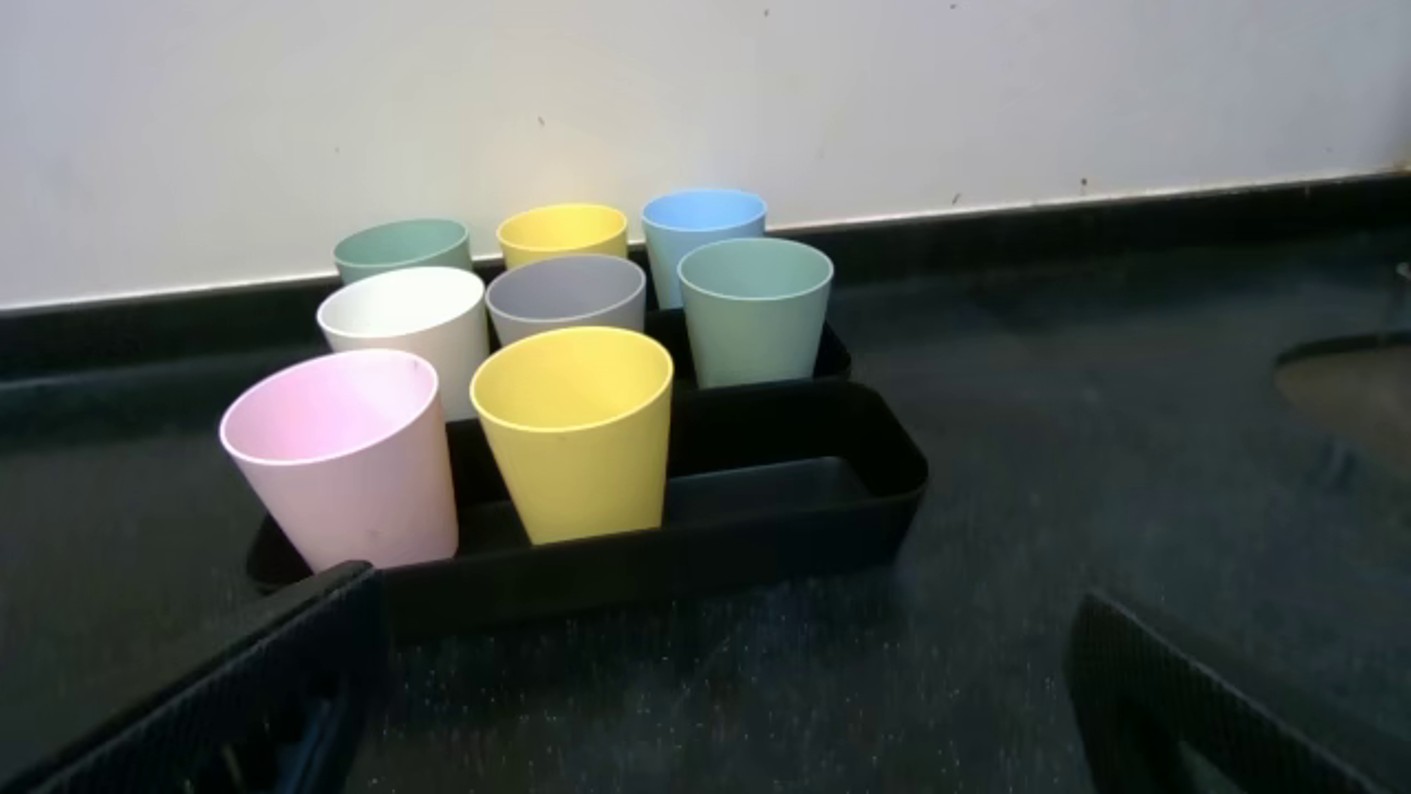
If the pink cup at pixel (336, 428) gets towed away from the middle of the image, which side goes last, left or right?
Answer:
right
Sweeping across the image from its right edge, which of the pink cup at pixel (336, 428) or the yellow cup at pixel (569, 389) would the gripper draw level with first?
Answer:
the yellow cup
